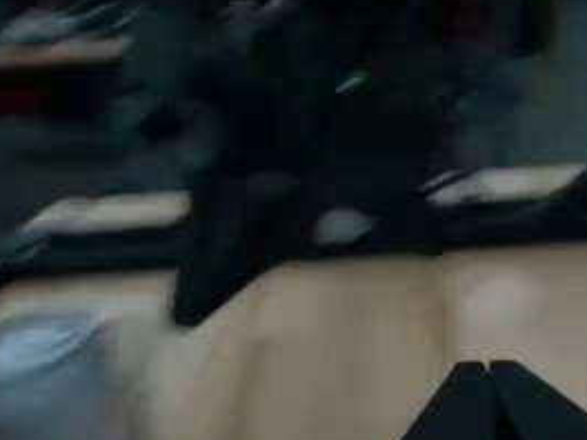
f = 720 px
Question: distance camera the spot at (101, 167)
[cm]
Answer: The spot at (101, 167) sits about 338.4 cm away.

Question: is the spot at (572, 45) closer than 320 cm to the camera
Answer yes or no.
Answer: No

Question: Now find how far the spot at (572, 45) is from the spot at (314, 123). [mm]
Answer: I get 4192 mm.

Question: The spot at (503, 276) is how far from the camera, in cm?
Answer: It's 57.0 cm away.

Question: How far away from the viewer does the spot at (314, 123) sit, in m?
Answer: I'd say 0.328 m.

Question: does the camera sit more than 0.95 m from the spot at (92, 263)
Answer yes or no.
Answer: No

